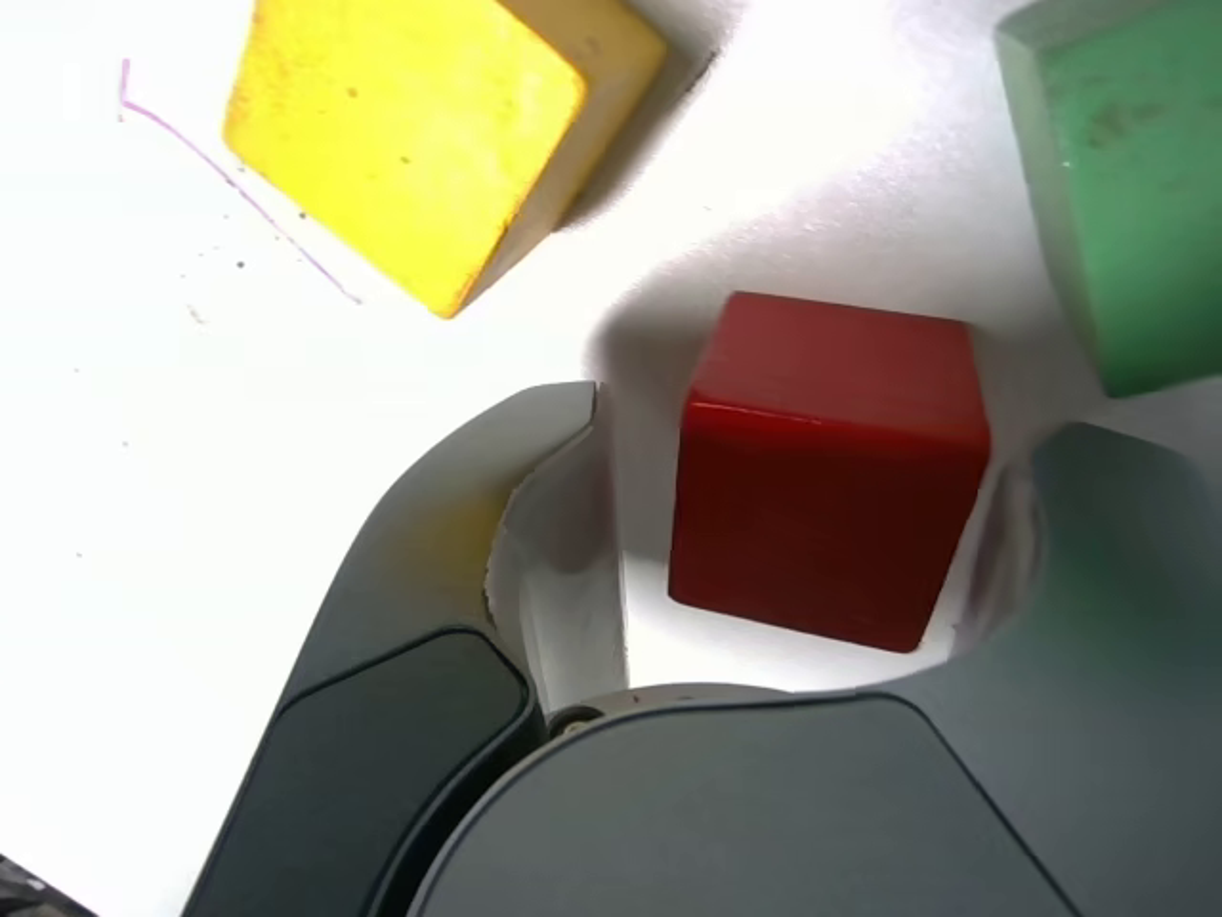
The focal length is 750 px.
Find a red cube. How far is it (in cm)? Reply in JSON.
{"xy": [829, 469], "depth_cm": 9.9}
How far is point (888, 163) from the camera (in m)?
0.114
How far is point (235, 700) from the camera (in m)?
0.279
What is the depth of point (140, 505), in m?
0.227
